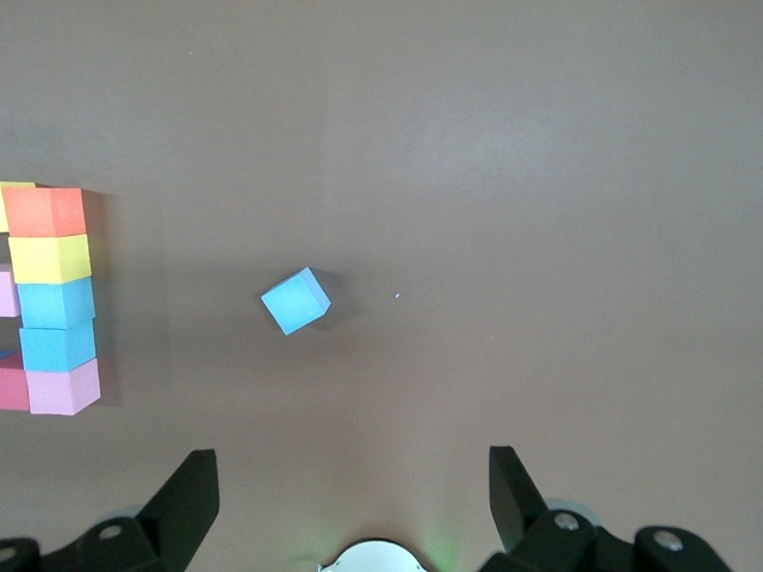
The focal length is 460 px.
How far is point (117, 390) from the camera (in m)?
0.68
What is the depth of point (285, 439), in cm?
69.0
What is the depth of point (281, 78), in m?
0.59
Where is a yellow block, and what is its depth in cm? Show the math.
Location: (43, 261)
Edges: (49, 237), (50, 282)
Apparent size = √((50 - 49)² + (282 - 237)²) = 45 px
Actual size ≈ 5.8 cm
Distance = focal length × actual size / apparent size = 460 × 5.8 / 45 = 59.3 cm
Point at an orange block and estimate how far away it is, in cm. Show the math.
Location: (38, 211)
Edges: (44, 187), (44, 236)
Apparent size = 236 - 187 = 49 px
Actual size ≈ 6.1 cm
Distance = focal length × actual size / apparent size = 460 × 6.1 / 49 = 57.3 cm
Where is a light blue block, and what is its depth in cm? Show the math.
Location: (60, 306)
Edges: (55, 284), (59, 328)
Apparent size = √((59 - 55)² + (328 - 284)²) = 44 px
Actual size ≈ 5.9 cm
Distance = focal length × actual size / apparent size = 460 × 5.9 / 44 = 61.7 cm
